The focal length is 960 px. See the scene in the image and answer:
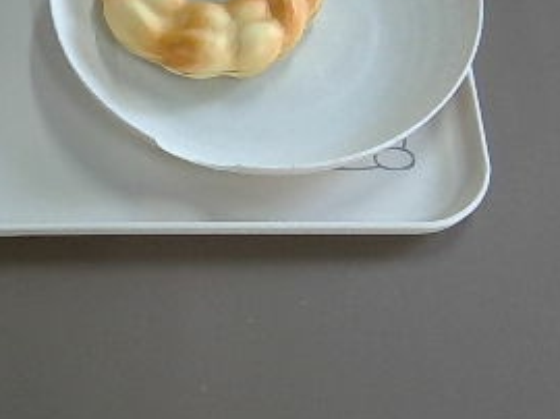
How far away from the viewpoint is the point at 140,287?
0.403 m

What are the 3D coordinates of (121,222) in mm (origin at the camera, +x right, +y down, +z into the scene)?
(-68, 6, 405)

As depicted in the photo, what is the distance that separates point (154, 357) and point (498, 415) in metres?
0.140

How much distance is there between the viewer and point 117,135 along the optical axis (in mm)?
434

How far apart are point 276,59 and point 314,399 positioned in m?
0.164

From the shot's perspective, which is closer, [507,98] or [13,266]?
[13,266]

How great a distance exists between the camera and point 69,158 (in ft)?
1.398

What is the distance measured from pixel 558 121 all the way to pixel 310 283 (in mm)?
148

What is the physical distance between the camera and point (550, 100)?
1.555 ft

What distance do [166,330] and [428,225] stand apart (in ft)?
0.396

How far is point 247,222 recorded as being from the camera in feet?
1.349

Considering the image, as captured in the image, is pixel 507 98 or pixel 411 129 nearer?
pixel 411 129

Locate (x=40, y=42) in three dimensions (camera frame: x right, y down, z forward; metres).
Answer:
(-0.115, -0.081, 0.455)

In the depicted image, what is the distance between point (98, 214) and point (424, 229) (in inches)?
5.54

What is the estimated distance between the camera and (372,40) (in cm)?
47.1

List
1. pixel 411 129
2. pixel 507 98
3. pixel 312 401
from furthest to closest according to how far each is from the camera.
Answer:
pixel 507 98
pixel 411 129
pixel 312 401

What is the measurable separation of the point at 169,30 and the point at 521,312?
19.7 centimetres

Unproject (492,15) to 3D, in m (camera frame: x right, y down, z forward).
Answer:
(0.104, -0.096, 0.494)

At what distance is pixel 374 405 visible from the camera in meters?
0.392

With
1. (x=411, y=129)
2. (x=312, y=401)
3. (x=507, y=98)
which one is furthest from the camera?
(x=507, y=98)

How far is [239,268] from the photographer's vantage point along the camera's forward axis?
0.413 m

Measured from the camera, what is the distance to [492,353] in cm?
40.9
